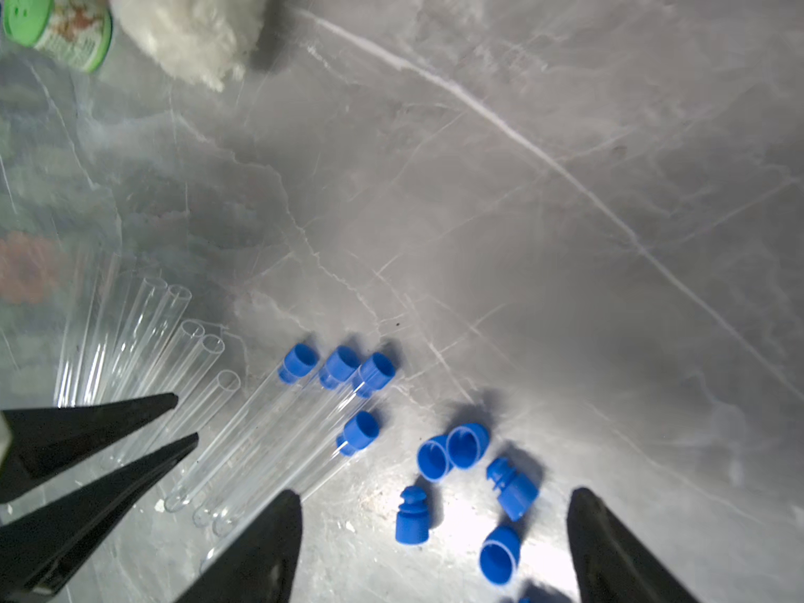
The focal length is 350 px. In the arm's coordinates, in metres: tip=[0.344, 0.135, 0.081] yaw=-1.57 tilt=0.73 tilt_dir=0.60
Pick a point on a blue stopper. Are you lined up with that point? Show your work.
Blue stopper: pixel (519, 492)
Spot straight below the gripper: (492, 452)
Gap right in the picture ≈ 0.012 m
Gap up in the picture ≈ -0.012 m
Picture right, in the arm's axes = (cos(yaw), sin(yaw)) = (cos(-1.57), sin(-1.57)) = (0.001, -1.000)
Picture up, in the arm's axes = (-sin(yaw), cos(yaw)) = (1.000, 0.001)
Move = gap right × picture right + gap up × picture up = 0.012 × (0.001, -1.000) + (-0.012) × (1.000, 0.001) = (-0.012, -0.012) m
Target = tip + move = (0.344, 0.135) + (-0.012, -0.012) = (0.332, 0.123) m
Length of the move = √((-0.012)² + (-0.012)²) = 0.017 m
Lined up (within 0.02 m)? 0.017 < 0.02, so yes
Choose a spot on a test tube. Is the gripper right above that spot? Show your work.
Test tube: pixel (280, 387)
Spot straight below the gripper: (492, 452)
Gap right in the picture ≈ -0.133 m
Gap up in the picture ≈ 0.020 m
Picture right, in the arm's axes = (cos(yaw), sin(yaw)) = (cos(-1.57), sin(-1.57)) = (0.001, -1.000)
Picture up, in the arm's axes = (-sin(yaw), cos(yaw)) = (1.000, 0.001)
Move = gap right × picture right + gap up × picture up = -0.133 × (0.001, -1.000) + 0.020 × (1.000, 0.001) = (0.020, 0.133) m
Target = tip + move = (0.344, 0.135) + (0.020, 0.133) = (0.364, 0.268) m
Length of the move = √(0.020² + 0.133²) = 0.134 m
Lined up (within 0.02 m)? 0.134 ≥ 0.02, so no
